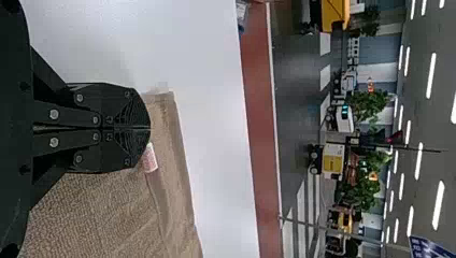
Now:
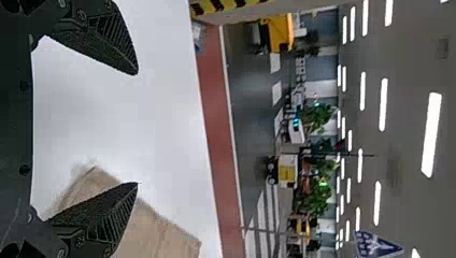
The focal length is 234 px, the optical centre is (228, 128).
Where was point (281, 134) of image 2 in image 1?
[327, 122]
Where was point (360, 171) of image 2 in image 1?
[419, 167]
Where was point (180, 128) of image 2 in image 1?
[214, 129]
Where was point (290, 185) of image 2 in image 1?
[335, 176]
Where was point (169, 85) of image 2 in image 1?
[201, 72]
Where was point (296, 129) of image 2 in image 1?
[344, 117]
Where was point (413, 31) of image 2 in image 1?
out of view
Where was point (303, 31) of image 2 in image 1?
[361, 7]
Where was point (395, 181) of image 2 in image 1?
out of view
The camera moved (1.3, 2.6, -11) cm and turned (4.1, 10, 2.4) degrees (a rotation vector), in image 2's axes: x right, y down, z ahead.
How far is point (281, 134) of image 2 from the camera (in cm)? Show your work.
Same point in image 1: (327, 122)
Lens distortion: small
Corrected for the turn = (327, 122) rotated by (-4.1, -10, -2.4) degrees = (282, 136)
Shift in y = 136 - 134 = 2 px, too small to triangulate
Depth ≈ 735.0 cm
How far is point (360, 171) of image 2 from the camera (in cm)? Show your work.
Same point in image 1: (419, 167)
Lens distortion: small
Corrected for the turn = (419, 167) rotated by (-4.1, -10, -2.4) degrees = (362, 173)
Shift in x = 362 - 360 = 2 px, too small to triangulate
Depth ≈ 783.8 cm
